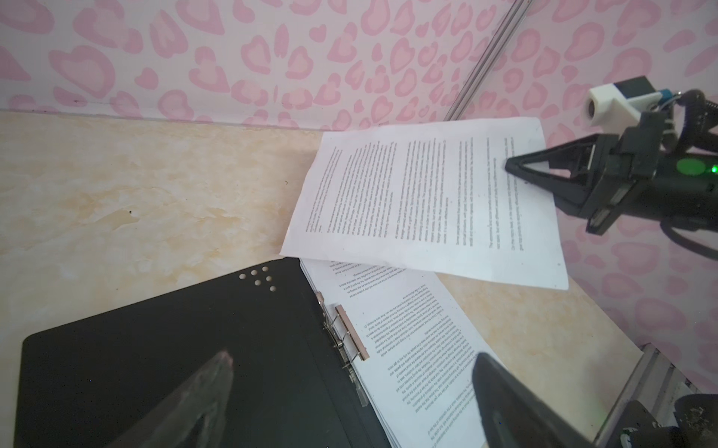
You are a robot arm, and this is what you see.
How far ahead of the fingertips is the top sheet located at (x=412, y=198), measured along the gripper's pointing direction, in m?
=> 0.234 m ahead.
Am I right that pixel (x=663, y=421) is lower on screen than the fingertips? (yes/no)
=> Yes.
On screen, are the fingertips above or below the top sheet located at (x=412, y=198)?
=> In the picture, the fingertips are below the top sheet located at (x=412, y=198).
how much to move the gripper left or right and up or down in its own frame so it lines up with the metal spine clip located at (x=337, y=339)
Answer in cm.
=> Aligning the claw with the metal spine clip located at (x=337, y=339) in gripper coordinates takes 1.4 cm to the left and 17.8 cm down.
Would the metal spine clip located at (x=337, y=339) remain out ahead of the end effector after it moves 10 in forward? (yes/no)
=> No.
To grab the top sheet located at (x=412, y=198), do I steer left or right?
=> Right for the top sheet located at (x=412, y=198).
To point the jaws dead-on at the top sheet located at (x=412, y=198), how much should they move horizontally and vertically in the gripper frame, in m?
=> Aligning the claw with the top sheet located at (x=412, y=198) in gripper coordinates takes 0.081 m to the right and 0.027 m down.
